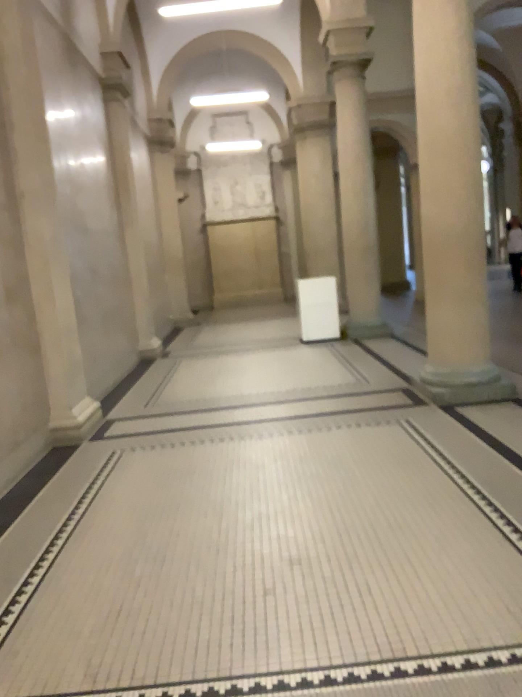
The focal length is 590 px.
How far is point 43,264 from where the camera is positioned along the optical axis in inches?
196

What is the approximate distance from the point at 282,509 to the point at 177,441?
1675 mm

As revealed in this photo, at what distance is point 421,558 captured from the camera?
2.68 metres

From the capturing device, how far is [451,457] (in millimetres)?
3869

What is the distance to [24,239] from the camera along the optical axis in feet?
15.8

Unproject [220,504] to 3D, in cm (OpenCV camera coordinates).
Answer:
(-25, 93, 349)

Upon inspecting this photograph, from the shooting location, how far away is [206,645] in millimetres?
2225

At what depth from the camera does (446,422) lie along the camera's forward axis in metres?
4.62

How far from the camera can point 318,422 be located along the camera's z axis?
16.2 feet

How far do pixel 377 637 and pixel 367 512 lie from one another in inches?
41.5

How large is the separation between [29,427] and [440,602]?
341 centimetres

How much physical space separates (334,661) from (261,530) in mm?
1082

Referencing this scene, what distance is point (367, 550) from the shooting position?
280 cm

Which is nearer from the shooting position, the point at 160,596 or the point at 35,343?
the point at 160,596

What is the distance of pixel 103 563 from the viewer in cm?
292

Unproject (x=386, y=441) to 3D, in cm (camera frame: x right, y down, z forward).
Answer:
(91, 69, 432)

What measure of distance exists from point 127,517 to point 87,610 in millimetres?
904

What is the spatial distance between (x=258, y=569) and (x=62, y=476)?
80.4 inches

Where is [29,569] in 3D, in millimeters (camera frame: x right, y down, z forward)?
(-1153, 1104, 2926)
